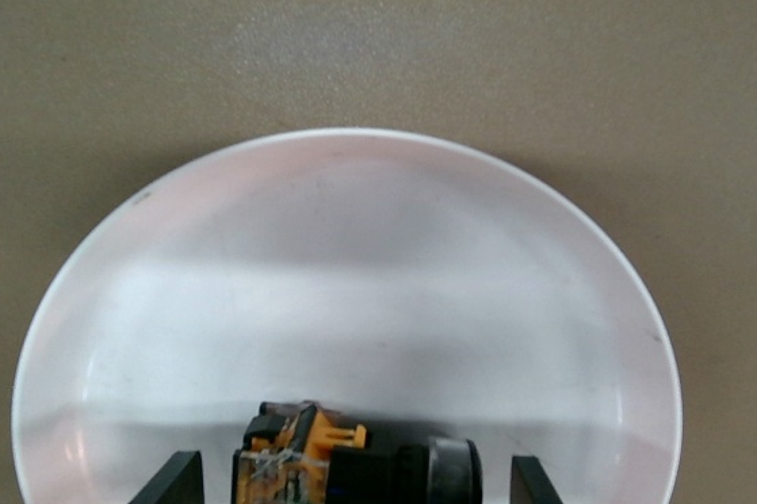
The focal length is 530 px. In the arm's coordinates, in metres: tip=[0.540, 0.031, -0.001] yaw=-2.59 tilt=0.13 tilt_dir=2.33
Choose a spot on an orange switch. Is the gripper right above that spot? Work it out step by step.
Orange switch: pixel (304, 497)
Spot straight below the gripper: (361, 468)
Gap right in the image ≈ -0.015 m
Gap up in the image ≈ 0.008 m (measured parallel to the ground, though from here the point appears below the landing spot)
Image right, in the arm's axes = (cos(yaw), sin(yaw)) = (cos(-2.59), sin(-2.59)) = (-0.852, -0.524)
Image up, in the arm's axes = (-sin(yaw), cos(yaw)) = (0.524, -0.852)
Move = gap right × image right + gap up × image up = -0.015 × (-0.852, -0.524) + 0.008 × (0.524, -0.852) = (0.017, 0.001) m
Target = tip + move = (0.540, 0.031) + (0.017, 0.001) = (0.557, 0.032) m
Length of the move = √(0.017² + 0.001²) = 0.017 m
Lined up (within 0.02 m)? 0.017 < 0.02, so yes
